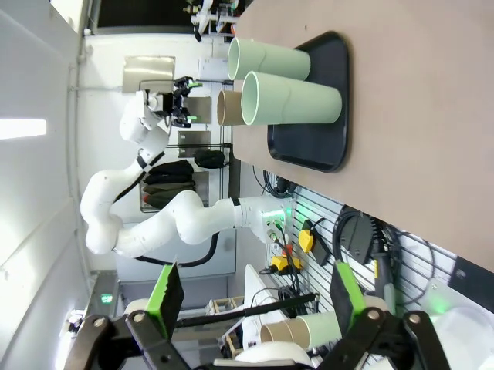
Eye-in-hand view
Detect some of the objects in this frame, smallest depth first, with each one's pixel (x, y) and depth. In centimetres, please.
1. light green cup: [266, 99]; 39.9 cm
2. light green cup: [245, 56]; 47.7 cm
3. black tray: [319, 147]; 53.1 cm
4. brown paper cup: [298, 328]; 57.0 cm
5. light green cup: [323, 328]; 58.5 cm
6. brown paper cup: [228, 102]; 59.3 cm
7. yellow plug: [306, 239]; 82.8 cm
8. black bag: [156, 178]; 385.4 cm
9. black bag: [182, 167]; 401.7 cm
10. black bag: [203, 158]; 413.7 cm

